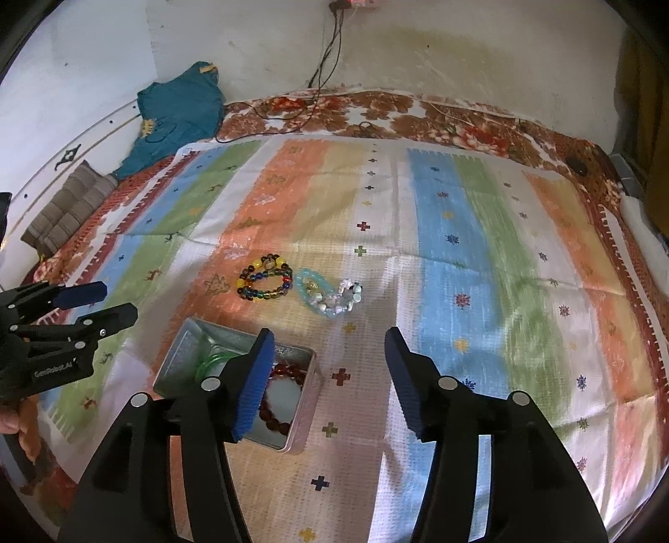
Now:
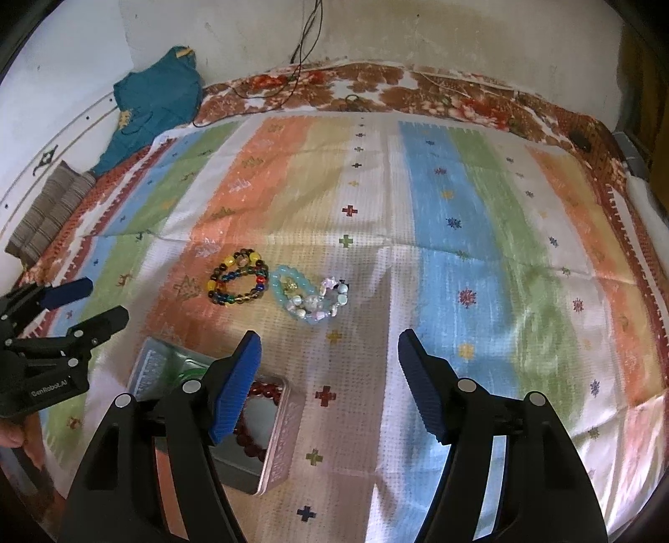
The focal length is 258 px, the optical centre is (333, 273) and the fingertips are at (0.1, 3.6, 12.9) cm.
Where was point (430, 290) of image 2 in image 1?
[431, 293]
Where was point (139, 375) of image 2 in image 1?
[174, 352]
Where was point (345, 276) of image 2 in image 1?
[359, 279]
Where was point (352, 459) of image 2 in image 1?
[363, 429]
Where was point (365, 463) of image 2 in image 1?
[375, 433]
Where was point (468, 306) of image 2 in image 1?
[463, 307]
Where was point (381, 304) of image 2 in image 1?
[389, 303]
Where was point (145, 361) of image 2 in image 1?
[181, 340]
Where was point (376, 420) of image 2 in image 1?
[384, 396]
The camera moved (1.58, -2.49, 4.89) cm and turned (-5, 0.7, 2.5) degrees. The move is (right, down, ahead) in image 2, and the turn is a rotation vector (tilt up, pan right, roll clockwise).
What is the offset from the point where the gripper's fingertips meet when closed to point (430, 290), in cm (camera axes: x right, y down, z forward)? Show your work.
Match in image 1: (431, 293)
Lens distortion: small
With the camera's turn undone = (431, 293) rotated by (5, -0.7, -2.5) degrees = (427, 266)
Disparity in y = 266 − 290 = -24 px
Pixels from centre = 266 − 273 = -7 px
Depth = (focal length × move down − pixels from centre × move ahead) ÷ disparity = (258 × (-2.49) − (-7) × 4.89) ÷ (-24) = (-642.42 − (-34.23)) ÷ (-24) = -608.19 ÷ (-24) = 25.3 cm
Right of the camera ≈ 10.0 cm
Down from the camera ≈ 1.8 cm
From the fingertips = (right, down, depth) − fingertips = (10.0, 1.8, 25.3) − (0.1, 3.6, 12.9) = (9.9, -1.8, 12.4) cm
Would closing now pinch that exact spot? no
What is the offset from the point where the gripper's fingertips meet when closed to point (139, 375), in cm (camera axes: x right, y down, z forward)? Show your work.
Match in image 1: (174, 352)
Lens distortion: too large to triangulate
Depth by eye ≈ 16.5 cm
Right of the camera ≈ -17.1 cm
Down from the camera ≈ 9.0 cm
From the fingertips = (right, down, depth) − fingertips = (-17.1, 9.0, 16.5) − (0.1, 3.6, 12.9) = (-17.2, 5.4, 3.6) cm
Would closing now pinch that exact spot? no
